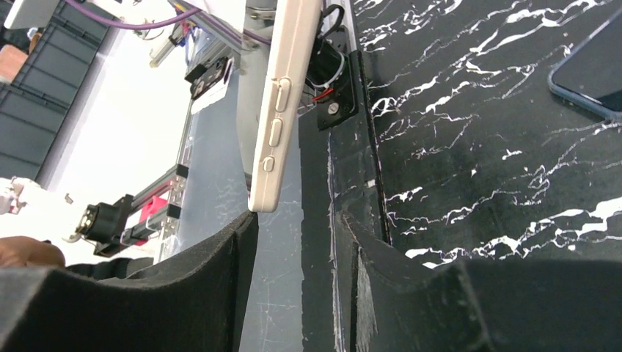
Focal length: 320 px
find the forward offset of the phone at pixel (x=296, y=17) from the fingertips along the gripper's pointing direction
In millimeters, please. 6 millimeters
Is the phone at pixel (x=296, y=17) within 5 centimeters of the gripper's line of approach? nope
